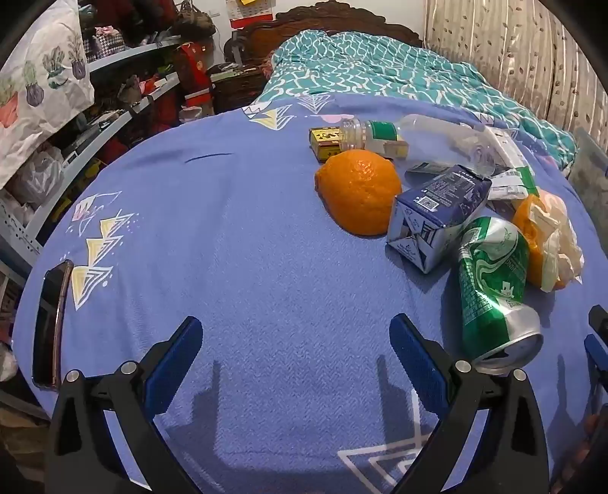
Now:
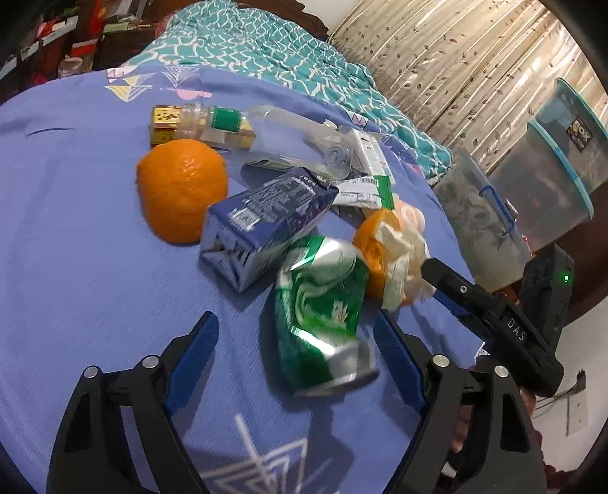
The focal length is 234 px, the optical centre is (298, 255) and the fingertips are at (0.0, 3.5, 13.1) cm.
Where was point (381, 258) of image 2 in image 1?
[536, 239]
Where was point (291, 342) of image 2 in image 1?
[475, 305]
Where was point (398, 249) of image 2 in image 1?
[548, 228]
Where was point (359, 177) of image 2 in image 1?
[504, 171]
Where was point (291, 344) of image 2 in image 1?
[475, 307]
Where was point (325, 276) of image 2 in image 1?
[495, 252]
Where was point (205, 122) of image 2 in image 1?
[366, 135]
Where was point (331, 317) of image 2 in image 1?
[502, 292]
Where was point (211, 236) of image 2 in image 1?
[398, 224]
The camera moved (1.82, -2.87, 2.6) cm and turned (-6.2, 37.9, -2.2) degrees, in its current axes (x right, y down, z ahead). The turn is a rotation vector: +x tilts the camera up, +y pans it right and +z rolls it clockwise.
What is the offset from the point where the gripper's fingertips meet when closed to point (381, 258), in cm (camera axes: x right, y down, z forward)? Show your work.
In image 1: (536, 239)
Lens distortion: too large to triangulate
Depth ≈ 18.6 cm
Right of the camera ≈ 6.9 cm
Down from the camera ≈ 0.3 cm
Offset = (right, down, depth) − fingertips = (6.9, 0.3, 18.6) − (0.0, 3.5, 13.1) = (6.9, -3.2, 5.5) cm
Between the fingers? no
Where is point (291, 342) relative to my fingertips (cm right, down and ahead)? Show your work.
In image 1: (475, 305)
Lens distortion: too large to triangulate
Depth ≈ 11.7 cm
Right of the camera ≈ -0.4 cm
Down from the camera ≈ 4.6 cm
Offset = (right, down, depth) − fingertips = (-0.4, 4.6, 11.7) − (0.0, 3.5, 13.1) = (-0.4, 1.1, -1.4) cm
Between the fingers? yes
